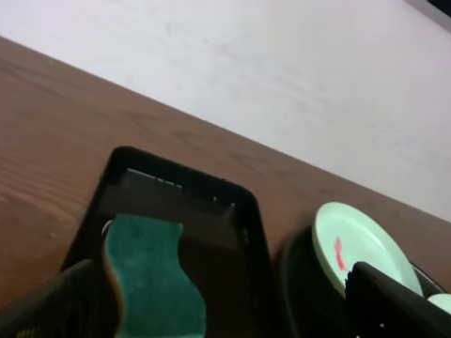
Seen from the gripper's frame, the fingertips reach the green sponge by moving 48 mm left, 125 mm down and 98 mm forward.
